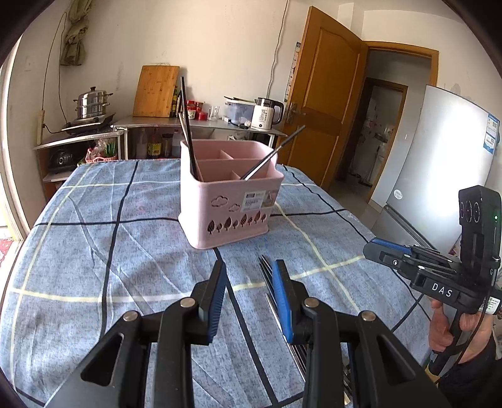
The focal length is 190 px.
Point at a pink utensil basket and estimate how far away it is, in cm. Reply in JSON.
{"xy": [223, 208], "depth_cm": 26.8}
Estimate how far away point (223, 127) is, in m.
1.138
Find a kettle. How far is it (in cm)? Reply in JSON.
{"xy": [262, 120], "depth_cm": 121.0}
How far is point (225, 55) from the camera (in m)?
1.173
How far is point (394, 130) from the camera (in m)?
1.998
